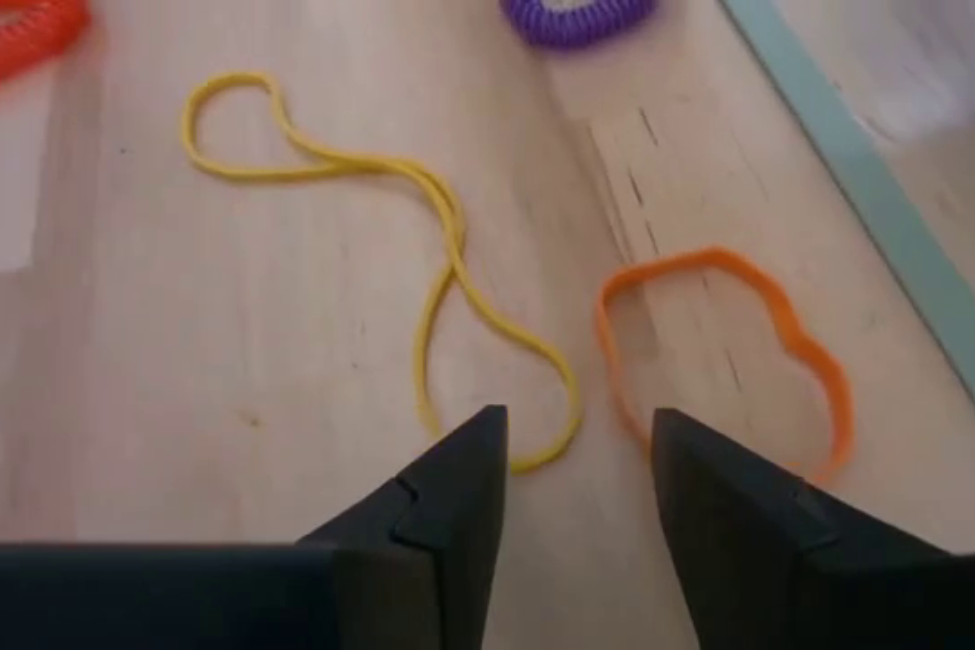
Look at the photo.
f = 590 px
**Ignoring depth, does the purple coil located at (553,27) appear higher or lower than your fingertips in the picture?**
higher

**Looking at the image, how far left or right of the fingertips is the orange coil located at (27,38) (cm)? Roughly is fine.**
left: 16 cm

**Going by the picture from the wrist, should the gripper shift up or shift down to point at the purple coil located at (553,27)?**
up

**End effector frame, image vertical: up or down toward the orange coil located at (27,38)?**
up

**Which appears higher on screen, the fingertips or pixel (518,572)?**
the fingertips

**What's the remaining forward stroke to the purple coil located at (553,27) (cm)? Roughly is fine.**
about 10 cm

